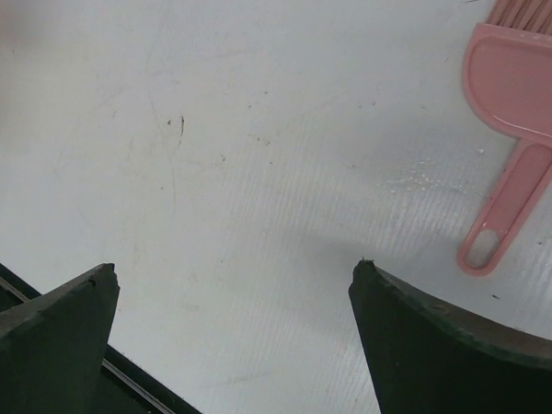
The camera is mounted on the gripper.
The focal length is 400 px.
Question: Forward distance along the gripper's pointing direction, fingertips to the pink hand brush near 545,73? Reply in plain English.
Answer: Measured along the approach axis, the fingertips are short of the pink hand brush near 545,73 by 11.6 centimeters.

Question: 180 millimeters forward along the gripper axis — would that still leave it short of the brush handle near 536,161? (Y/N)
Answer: N

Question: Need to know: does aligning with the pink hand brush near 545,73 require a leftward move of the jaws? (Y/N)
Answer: N

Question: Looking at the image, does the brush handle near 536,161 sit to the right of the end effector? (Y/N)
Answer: Y

